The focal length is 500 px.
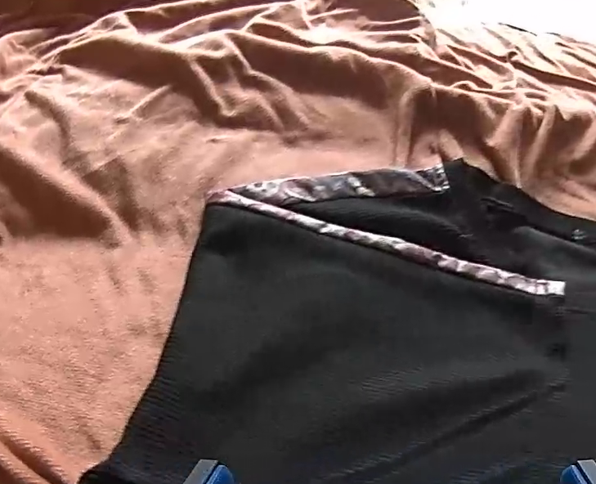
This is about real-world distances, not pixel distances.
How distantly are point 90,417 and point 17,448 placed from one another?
43 mm

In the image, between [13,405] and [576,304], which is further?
[576,304]

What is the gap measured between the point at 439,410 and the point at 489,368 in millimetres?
43

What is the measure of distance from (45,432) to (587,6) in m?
1.140

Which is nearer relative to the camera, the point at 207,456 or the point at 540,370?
the point at 207,456

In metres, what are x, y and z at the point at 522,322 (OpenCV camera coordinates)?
(0.136, 0.047, 0.280)

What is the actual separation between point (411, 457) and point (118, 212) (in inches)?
9.56

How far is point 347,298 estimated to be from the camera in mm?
284

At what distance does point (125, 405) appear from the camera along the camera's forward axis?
23.5 cm

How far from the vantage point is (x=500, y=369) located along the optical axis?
0.840 ft

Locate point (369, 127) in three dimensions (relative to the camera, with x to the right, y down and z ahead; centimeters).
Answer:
(5.5, -9.4, 39.8)

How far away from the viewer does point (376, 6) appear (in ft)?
1.724

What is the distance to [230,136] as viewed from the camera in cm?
38.3

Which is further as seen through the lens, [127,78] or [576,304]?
[127,78]

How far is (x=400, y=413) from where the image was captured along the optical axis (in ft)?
0.769

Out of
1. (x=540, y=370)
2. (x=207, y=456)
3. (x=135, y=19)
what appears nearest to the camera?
(x=207, y=456)

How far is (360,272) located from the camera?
298mm

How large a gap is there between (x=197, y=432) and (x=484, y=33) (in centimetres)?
59.7

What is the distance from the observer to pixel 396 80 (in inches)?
16.28

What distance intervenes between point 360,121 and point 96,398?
285 millimetres

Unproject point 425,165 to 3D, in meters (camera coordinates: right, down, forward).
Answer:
(0.096, -0.061, 0.377)

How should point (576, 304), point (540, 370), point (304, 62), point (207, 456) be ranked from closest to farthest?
point (207, 456) < point (540, 370) < point (576, 304) < point (304, 62)

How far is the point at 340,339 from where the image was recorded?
0.263 metres
